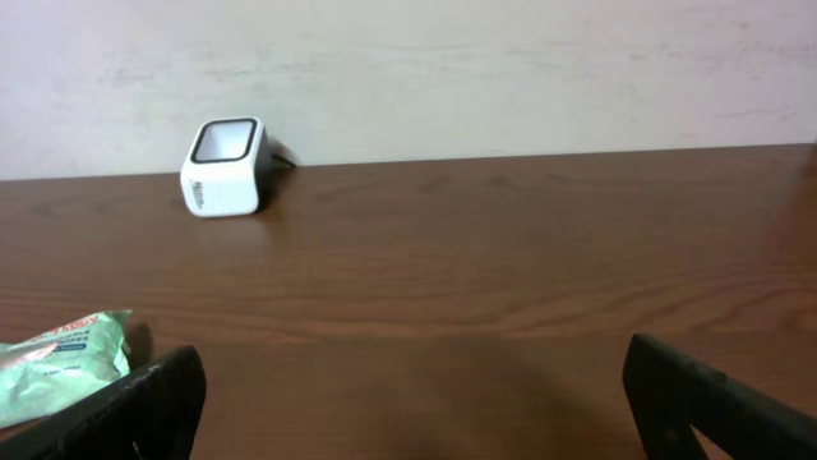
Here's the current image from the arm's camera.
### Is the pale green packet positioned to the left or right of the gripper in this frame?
left

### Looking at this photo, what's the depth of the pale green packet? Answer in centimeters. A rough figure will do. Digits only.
27

